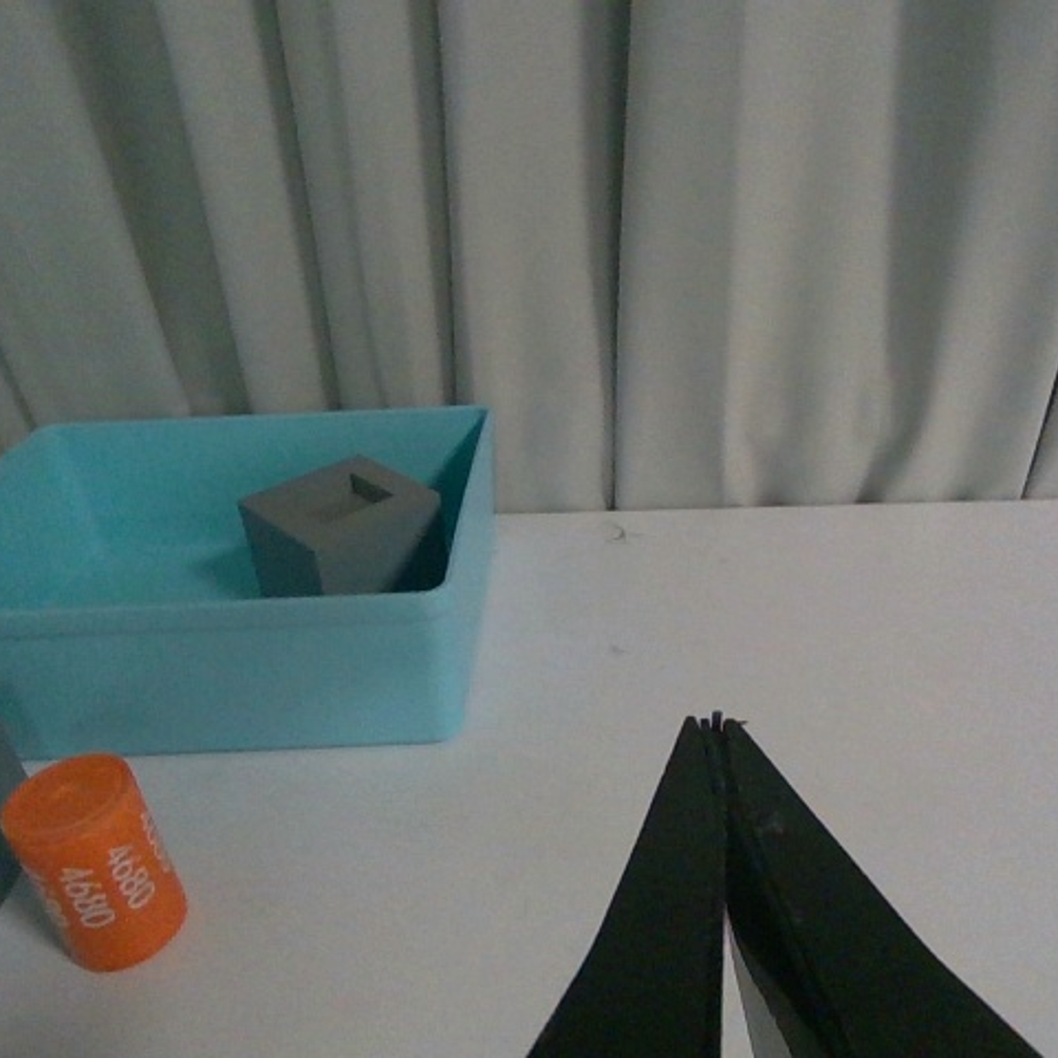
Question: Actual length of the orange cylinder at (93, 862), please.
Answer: Measured along its longest side, the orange cylinder at (93, 862) is about 3.6 inches.

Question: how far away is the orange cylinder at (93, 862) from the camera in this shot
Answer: The orange cylinder at (93, 862) has a depth from the camera of 13.2 inches.

